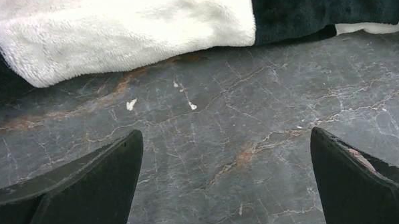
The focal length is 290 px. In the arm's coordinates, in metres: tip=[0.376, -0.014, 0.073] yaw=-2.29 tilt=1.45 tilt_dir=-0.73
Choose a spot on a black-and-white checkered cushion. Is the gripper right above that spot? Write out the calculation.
Black-and-white checkered cushion: pixel (109, 5)
Spot straight below the gripper: (220, 175)
Error right in the image: about -0.066 m
Error up in the image: about 0.063 m
Image right, in the arm's axes = (cos(yaw), sin(yaw)) = (cos(-2.29), sin(-2.29)) = (-0.659, -0.752)
Image up, in the arm's axes = (-sin(yaw), cos(yaw)) = (0.752, -0.659)
Move = error right * image right + error up * image up = -0.066 * (-0.659, -0.752) + 0.063 * (0.752, -0.659) = (0.091, 0.008) m
Goal = tip + move = (0.376, -0.014) + (0.091, 0.008) = (0.467, -0.006) m
Length of the move = sqrt(0.091^2 + 0.008^2) = 0.091 m
Lined up (within 0.02 m)? 0.091 >= 0.02, so no
